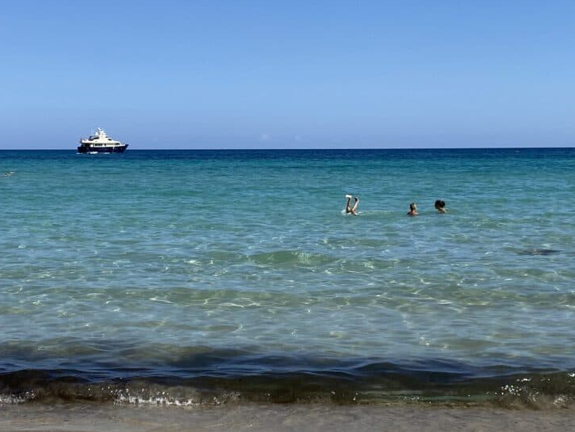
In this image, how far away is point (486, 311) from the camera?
35.9 feet

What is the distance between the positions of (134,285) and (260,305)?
8.44 ft

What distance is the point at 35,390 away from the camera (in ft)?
24.7

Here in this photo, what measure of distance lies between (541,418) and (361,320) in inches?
148

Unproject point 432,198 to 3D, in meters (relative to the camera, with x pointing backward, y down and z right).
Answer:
(-34.80, -0.83, 6.74)

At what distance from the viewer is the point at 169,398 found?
7348 mm

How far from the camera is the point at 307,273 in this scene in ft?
45.9

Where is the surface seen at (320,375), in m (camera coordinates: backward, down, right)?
(-7.97, 1.69, 0.35)

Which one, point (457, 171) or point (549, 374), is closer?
point (549, 374)

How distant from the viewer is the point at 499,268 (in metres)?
14.4

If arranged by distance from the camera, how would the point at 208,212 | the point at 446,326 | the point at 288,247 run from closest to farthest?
the point at 446,326, the point at 288,247, the point at 208,212

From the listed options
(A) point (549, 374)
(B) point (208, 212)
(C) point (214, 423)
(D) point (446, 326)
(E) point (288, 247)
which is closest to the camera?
(C) point (214, 423)

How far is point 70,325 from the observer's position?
10128 millimetres

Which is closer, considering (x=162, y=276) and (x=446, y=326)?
(x=446, y=326)

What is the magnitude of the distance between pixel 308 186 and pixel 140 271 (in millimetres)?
29160

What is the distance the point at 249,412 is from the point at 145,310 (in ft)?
14.3

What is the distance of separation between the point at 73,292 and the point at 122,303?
47.0 inches

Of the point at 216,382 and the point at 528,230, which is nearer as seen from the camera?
the point at 216,382

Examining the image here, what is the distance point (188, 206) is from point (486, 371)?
2204 cm

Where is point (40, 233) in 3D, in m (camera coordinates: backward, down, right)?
(-19.73, 0.47, -6.51)

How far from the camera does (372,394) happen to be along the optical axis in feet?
24.5

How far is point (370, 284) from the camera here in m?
12.9

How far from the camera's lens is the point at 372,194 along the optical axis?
3786 centimetres
